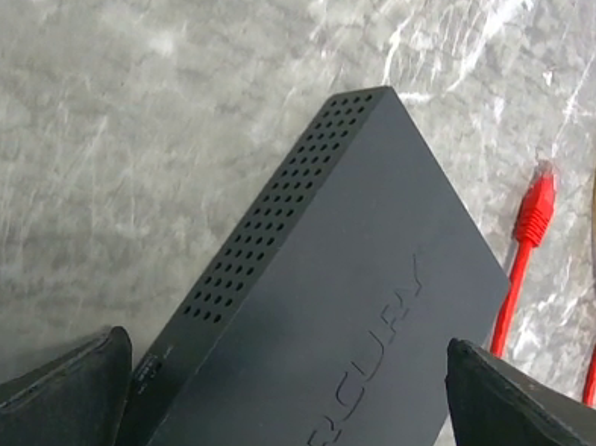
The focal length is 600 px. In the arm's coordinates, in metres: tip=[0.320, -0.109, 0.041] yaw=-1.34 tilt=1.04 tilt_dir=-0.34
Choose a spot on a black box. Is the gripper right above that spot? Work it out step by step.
Black box: pixel (285, 417)
Going straight down, the gripper lands at: (268, 345)
Offset right in the image ≈ 0.006 m
Offset up in the image ≈ -0.021 m
Image right, in the arm's axes = (cos(yaw), sin(yaw)) = (cos(-1.34), sin(-1.34)) = (0.229, -0.973)
Image up, in the arm's axes = (-sin(yaw), cos(yaw)) = (0.973, 0.229)
Move = offset right · image right + offset up · image up = 0.006 · (0.229, -0.973) + (-0.021) · (0.973, 0.229) = (-0.019, -0.011) m
Target = tip + move = (0.320, -0.109) + (-0.019, -0.011) = (0.301, -0.120) m
Distance to move = √((-0.019)² + (-0.011)²) = 0.022 m
Lined up (within 0.02 m)? 0.022 ≥ 0.02, so no
